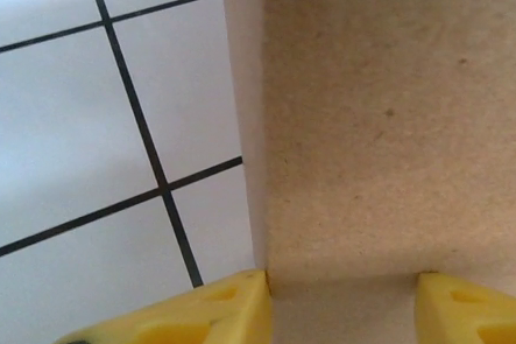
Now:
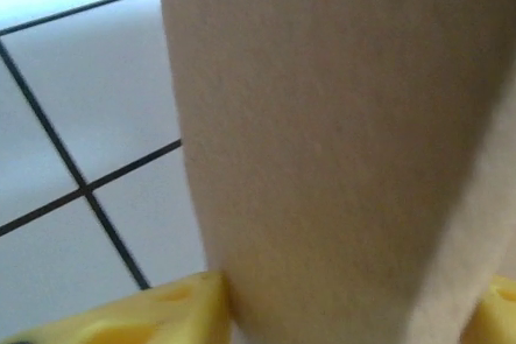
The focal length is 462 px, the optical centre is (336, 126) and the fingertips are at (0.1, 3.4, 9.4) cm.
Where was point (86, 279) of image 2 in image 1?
[151, 281]
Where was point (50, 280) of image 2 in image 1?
[120, 276]
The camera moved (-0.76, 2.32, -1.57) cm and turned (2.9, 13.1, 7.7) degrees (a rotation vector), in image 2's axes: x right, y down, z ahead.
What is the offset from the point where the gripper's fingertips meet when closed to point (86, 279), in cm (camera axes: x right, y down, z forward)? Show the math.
Same point in image 1: (151, 281)
Lens distortion: small
Without the rotation = (151, 281) rotated by (-2.9, -13.1, -7.7) degrees = (37, 364)
Shift in y = 364 − 279 = 85 px
Pixels from centre = 364 − 126 = 238 px
Depth = (focal length × move down − pixels from centre × move ahead) / shift = (462 × 2.32 − 238 × (-1.57)) / 85 = (1071.84 − (-373.66)) / 85 = 1445.5 / 85 = 17.0 cm
Right of the camera = (x − centre x) × depth / focal length = (86 − 336) × 17.0 / 462 = -9.2 cm
Down from the camera = (y − centre y) × depth / focal length = (279 − 126) × 17.0 / 462 = 5.6 cm
From the fingertips = (right, down, depth) − fingertips = (-9.2, 5.6, 17.0) − (0.1, 3.4, 9.4) = (-9.3, 2.2, 7.6) cm
Would closing now pinch that exact spot? no
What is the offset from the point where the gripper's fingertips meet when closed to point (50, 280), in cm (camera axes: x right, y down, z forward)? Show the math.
Same point in image 1: (120, 276)
Lens distortion: small
Without the rotation = (120, 276) rotated by (-2.9, -13.1, -7.7) degrees = (-4, 367)
Shift in y = 367 − 280 = 87 px
Pixels from centre = 367 − 126 = 241 px
Depth = (focal length × move down − pixels from centre × move ahead) / shift = (462 × 2.32 − 241 × (-1.57)) / 87 = (1071.84 − (-378.37)) / 87 = 1450.21 / 87 = 16.7 cm
Right of the camera ≈ -10.5 cm
Down from the camera ≈ 5.6 cm
From the fingertips = (right, down, depth) − fingertips = (-10.5, 5.6, 16.7) − (0.1, 3.4, 9.4) = (-10.6, 2.2, 7.3) cm
Would closing now pinch that exact spot? no
